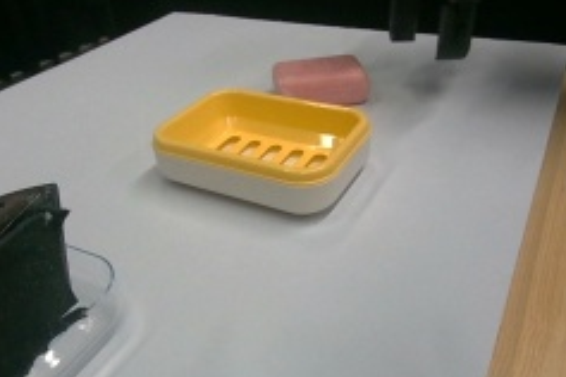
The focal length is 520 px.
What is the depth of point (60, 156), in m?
0.408
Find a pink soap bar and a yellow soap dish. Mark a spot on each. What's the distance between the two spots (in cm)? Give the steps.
Pink soap bar: pixel (325, 79), depth ≈ 43.1 cm
Yellow soap dish: pixel (263, 146), depth ≈ 37.5 cm
Offset across the image ≈ 7.9 cm
Depth offset = 43.1 − 37.5 = 5.6 cm
Straight-line distance = √(offset across the image² + depth offset²) = √(7.9² + 5.6²) = 9.7 cm
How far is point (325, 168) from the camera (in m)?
0.301
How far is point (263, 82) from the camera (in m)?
0.498
